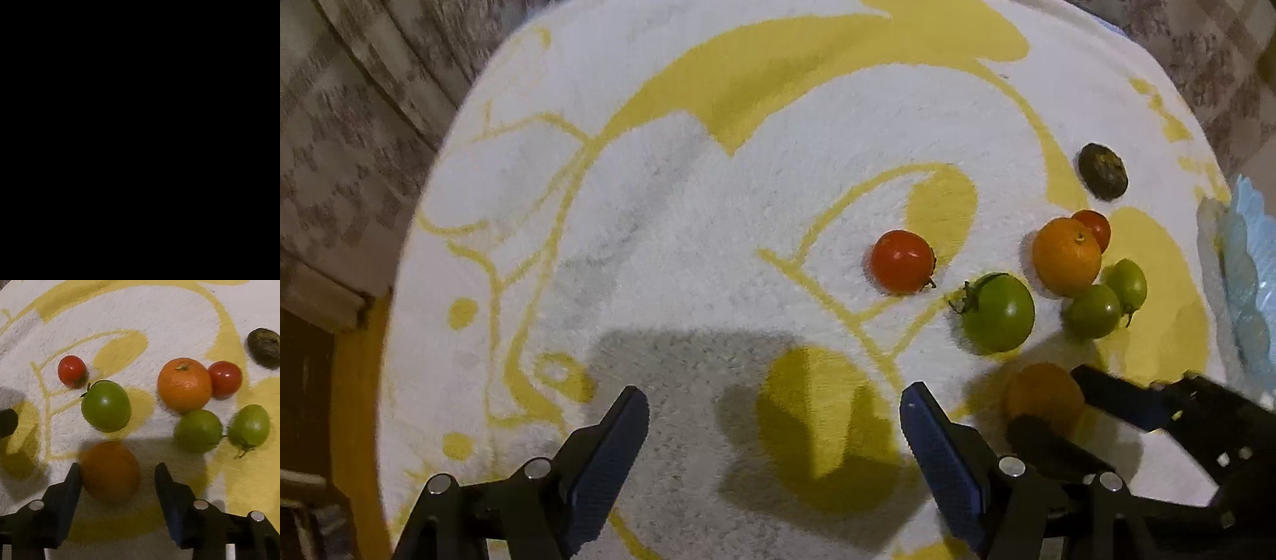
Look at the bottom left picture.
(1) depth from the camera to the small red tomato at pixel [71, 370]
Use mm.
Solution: About 153 millimetres
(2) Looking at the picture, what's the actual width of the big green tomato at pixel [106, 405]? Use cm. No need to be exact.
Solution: About 3 centimetres
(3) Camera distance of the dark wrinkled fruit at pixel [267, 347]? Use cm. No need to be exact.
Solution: About 12 centimetres
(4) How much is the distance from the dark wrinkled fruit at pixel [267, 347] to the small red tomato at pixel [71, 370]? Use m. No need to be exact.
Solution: About 0.17 metres
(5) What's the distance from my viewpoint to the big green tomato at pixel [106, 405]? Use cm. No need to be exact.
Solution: About 13 centimetres
